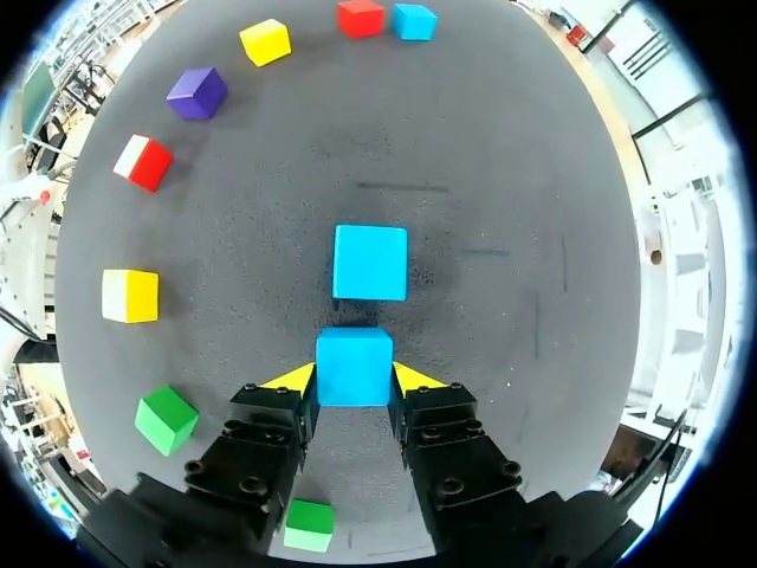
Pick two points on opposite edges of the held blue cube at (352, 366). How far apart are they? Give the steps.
True size ≈ 2.9 cm
Opposite edges: (315, 366), (392, 368)
Size in the image = √((392 - 315)² + (368 - 366)²) = 77 px
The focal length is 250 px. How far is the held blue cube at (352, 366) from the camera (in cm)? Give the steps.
Depth = focal length · true size / size in the image = 250 · 2.9 / 77 = 9.4 cm
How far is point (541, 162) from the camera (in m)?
0.143
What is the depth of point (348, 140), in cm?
13.4
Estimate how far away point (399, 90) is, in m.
0.139
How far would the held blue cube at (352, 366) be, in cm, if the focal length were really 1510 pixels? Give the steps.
Depth = focal length · true size / size in the image = 1510 · 2.9 / 77 = 56.9 cm
